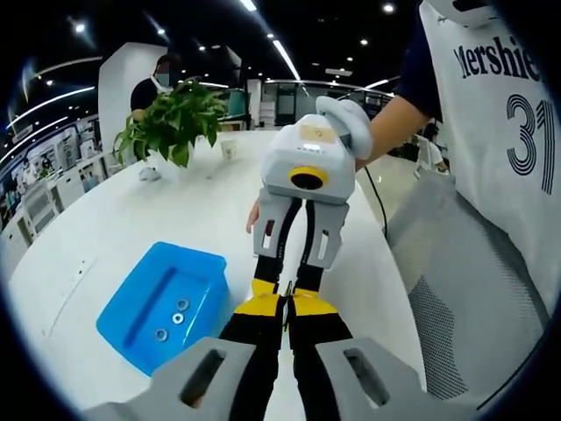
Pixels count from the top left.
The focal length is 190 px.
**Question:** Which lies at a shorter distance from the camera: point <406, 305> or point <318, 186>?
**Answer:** point <318, 186>

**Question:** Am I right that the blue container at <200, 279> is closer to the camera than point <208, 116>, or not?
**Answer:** yep

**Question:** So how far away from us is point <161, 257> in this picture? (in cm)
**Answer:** 22.7

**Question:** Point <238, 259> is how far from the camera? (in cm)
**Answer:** 28.4

